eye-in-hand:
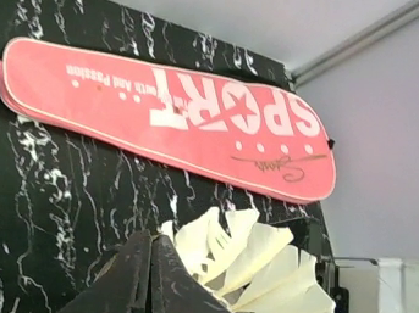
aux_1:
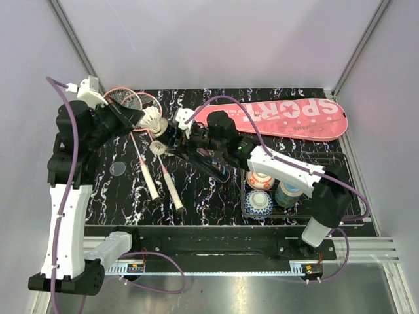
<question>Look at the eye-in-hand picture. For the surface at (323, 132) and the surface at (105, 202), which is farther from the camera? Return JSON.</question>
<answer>{"answer": "surface at (323, 132)"}</answer>
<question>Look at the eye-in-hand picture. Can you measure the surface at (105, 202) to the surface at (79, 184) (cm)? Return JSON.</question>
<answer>{"answer_cm": 4}</answer>
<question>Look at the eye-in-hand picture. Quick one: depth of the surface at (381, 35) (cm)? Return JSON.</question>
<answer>{"answer_cm": 100}</answer>
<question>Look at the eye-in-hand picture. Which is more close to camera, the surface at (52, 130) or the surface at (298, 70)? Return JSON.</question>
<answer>{"answer": "surface at (52, 130)"}</answer>
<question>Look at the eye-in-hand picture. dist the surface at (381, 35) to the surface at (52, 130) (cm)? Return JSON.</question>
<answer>{"answer_cm": 70}</answer>
